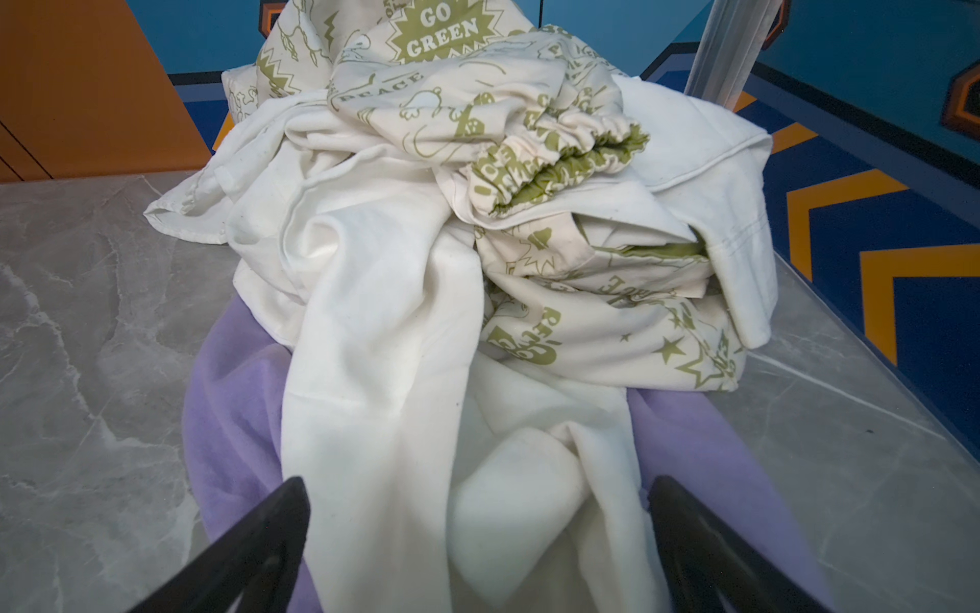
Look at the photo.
Determine the left-right offset of the cloth at (689, 445) from the fingertips.
9.0 cm right
Determine the axial distance between the fingertips and the cloth at (689, 445).
4.0 cm
